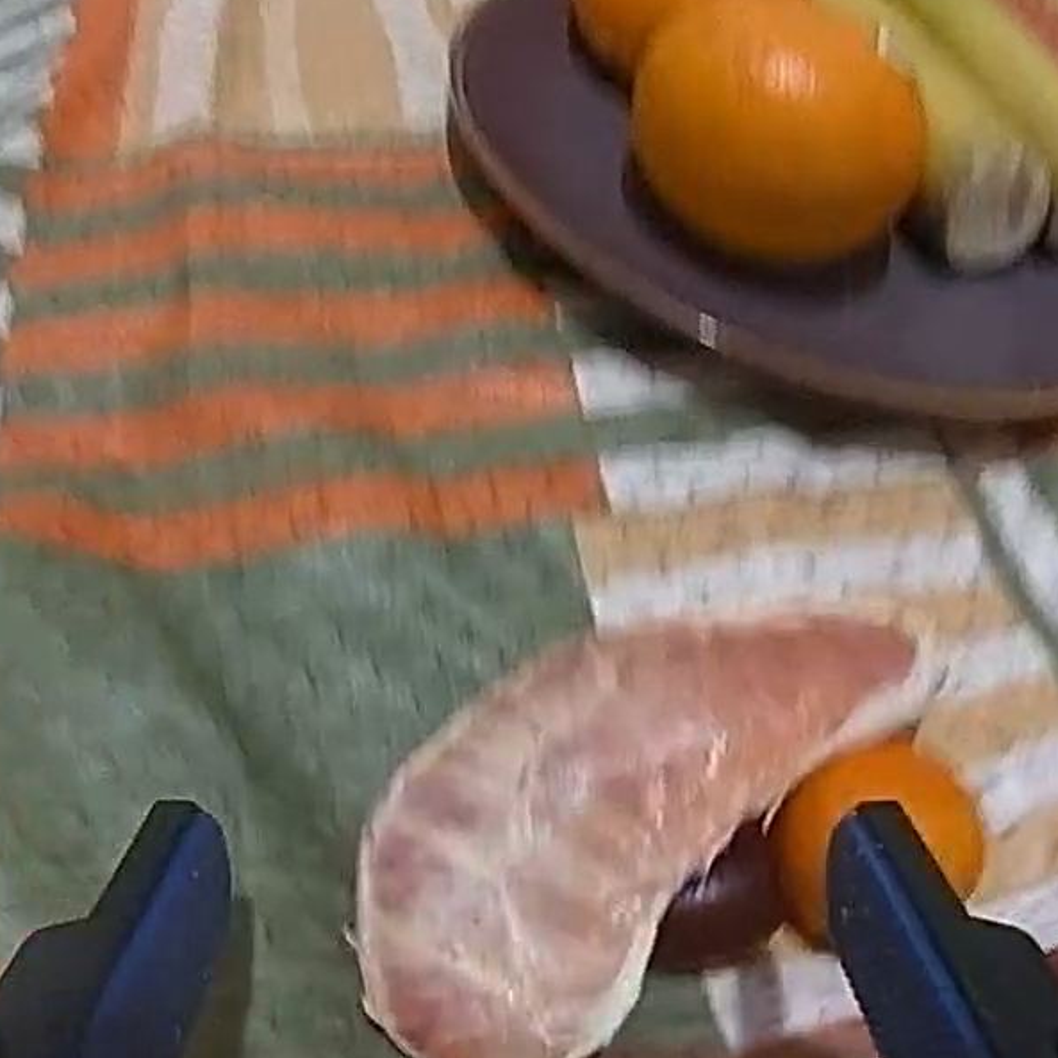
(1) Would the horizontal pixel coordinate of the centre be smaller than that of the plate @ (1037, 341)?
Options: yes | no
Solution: yes
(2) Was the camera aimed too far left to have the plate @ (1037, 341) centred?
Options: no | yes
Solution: yes
